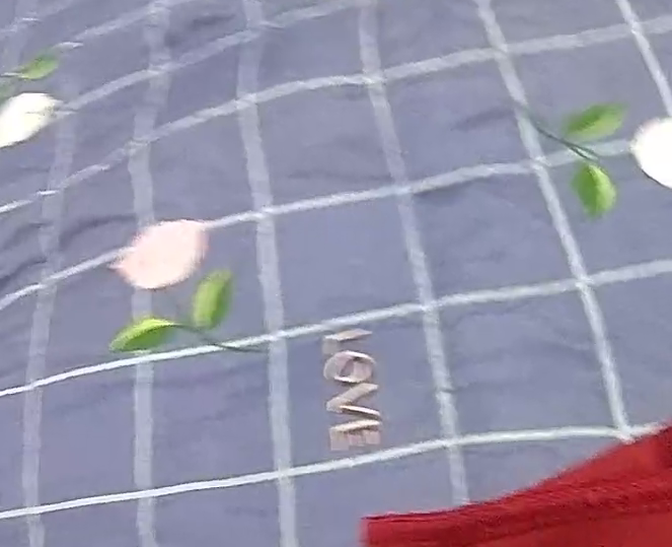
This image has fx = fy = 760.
Find the depth of the surface at (562,23). No need to be exact.
around 37 centimetres
The surface at (148,339) or the surface at (453,332), which one's closer?
the surface at (453,332)
distance from camera to the surface at (572,78)? No need to be exact.
around 35 centimetres
